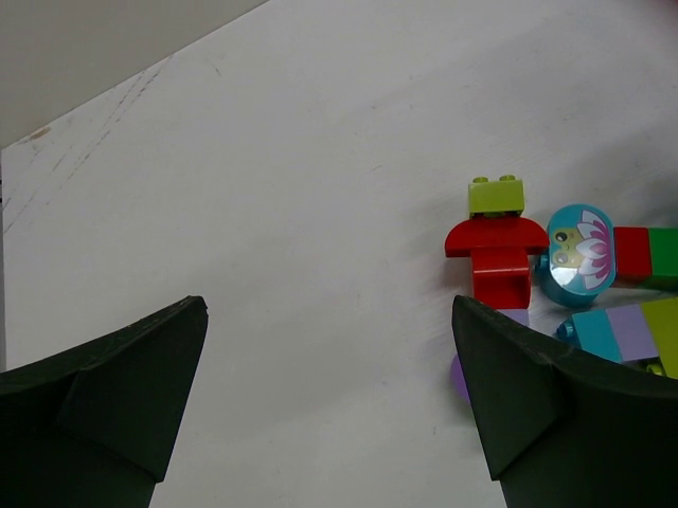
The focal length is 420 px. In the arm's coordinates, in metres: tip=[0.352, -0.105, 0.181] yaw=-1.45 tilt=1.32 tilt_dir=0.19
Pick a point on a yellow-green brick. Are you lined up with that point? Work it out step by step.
Yellow-green brick: pixel (660, 312)
Where the gripper would land if it went straight down: (395, 373)
Error right in the picture ≈ 0.162 m
Error up in the picture ≈ 0.023 m
Picture right, in the arm's axes = (cos(yaw), sin(yaw)) = (cos(-1.45), sin(-1.45)) = (0.121, -0.993)
Picture up, in the arm's axes = (-sin(yaw), cos(yaw)) = (0.993, 0.121)
Move = error right * picture right + error up * picture up = 0.162 * (0.121, -0.993) + 0.023 * (0.993, 0.121) = (0.042, -0.158) m
Goal = tip + move = (0.352, -0.105) + (0.042, -0.158) = (0.394, -0.263) m
Distance to move = sqrt(0.042^2 + (-0.158)^2) = 0.163 m
Lined up (within 0.02 m)? 0.163 >= 0.02, so no
